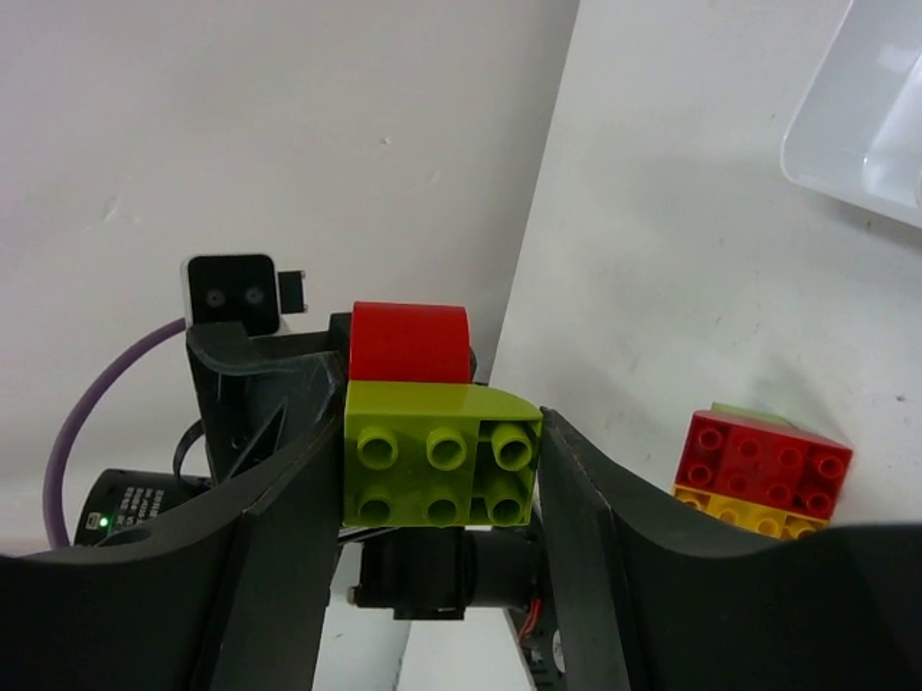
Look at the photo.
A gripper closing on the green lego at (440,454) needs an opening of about 3.7 centimetres.
